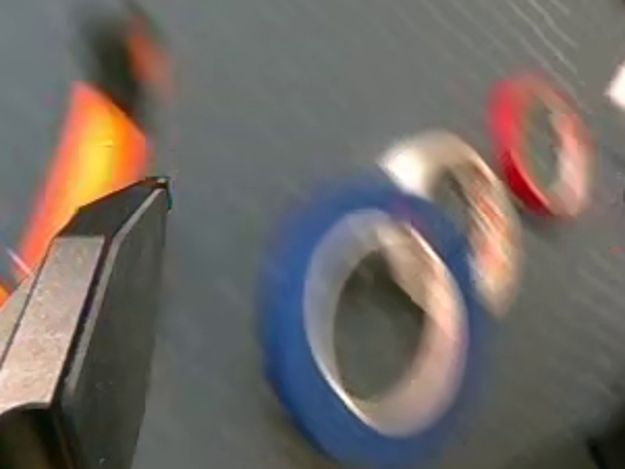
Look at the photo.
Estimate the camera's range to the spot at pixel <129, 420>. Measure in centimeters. It's 10.6 centimeters away.
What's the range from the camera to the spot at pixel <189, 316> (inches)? The spot at pixel <189, 316> sits about 12.5 inches away.
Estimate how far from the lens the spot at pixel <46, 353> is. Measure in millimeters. Somewhere near 87 millimeters.
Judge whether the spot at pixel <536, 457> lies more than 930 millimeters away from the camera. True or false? False.
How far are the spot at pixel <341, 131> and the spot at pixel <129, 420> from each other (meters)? 0.291 meters or so.
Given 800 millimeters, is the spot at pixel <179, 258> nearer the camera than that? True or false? True.
